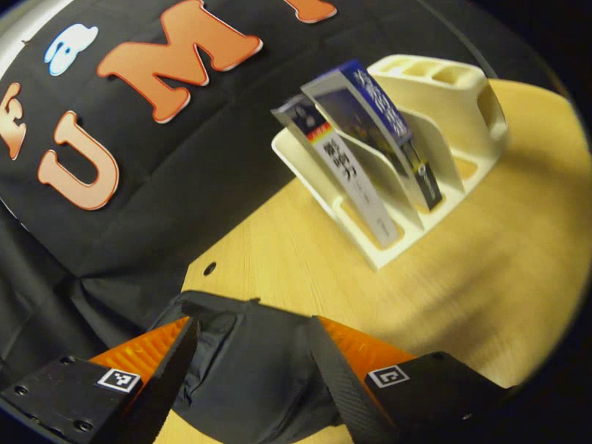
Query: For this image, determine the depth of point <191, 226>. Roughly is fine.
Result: Approximately 73 centimeters.
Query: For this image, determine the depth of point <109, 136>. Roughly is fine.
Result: Approximately 48 centimeters.
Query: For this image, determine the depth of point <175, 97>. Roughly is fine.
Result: Approximately 48 centimeters.
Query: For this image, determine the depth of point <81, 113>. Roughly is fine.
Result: Approximately 40 centimeters.
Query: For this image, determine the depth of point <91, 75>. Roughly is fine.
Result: Approximately 35 centimeters.
